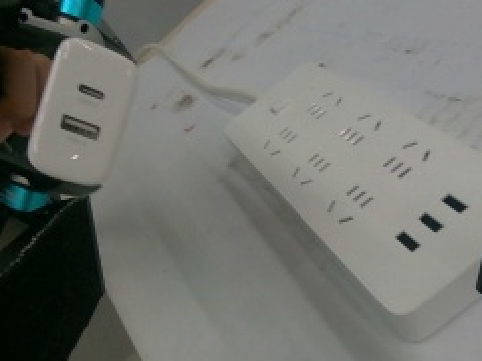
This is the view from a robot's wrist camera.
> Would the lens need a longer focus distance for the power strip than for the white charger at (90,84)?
yes
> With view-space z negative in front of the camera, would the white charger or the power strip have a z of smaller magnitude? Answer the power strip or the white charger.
the white charger
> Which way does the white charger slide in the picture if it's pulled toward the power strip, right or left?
right
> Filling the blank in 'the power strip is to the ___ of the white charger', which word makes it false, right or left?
left
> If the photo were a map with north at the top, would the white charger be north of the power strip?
yes
